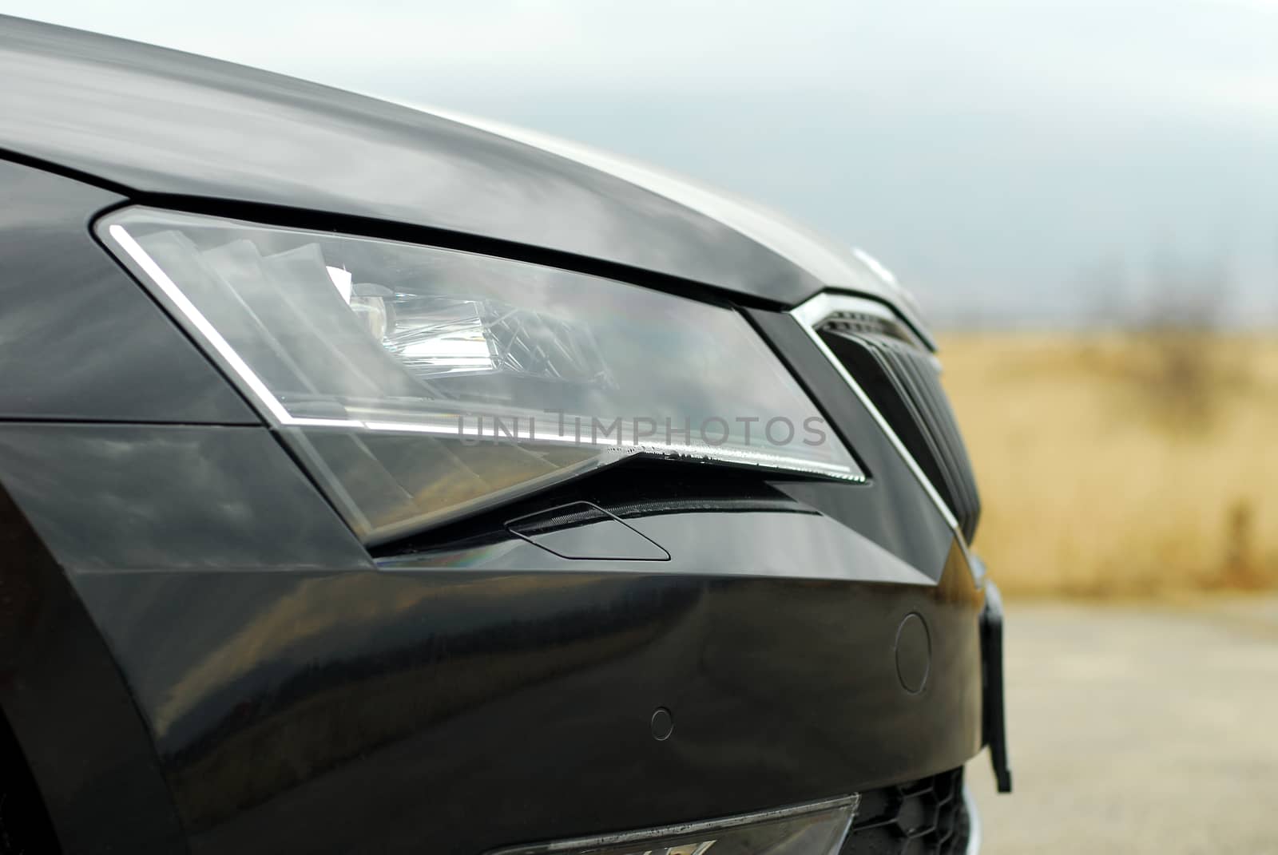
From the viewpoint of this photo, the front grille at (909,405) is 1380 millimeters away.
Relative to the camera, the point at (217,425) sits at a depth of 1059 millimeters.
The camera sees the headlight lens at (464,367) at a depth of 1149 millimeters.
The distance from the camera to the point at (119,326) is 1062 millimeters.
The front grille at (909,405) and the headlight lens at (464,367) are 392 millimeters apart.
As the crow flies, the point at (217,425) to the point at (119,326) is 82 millimeters.
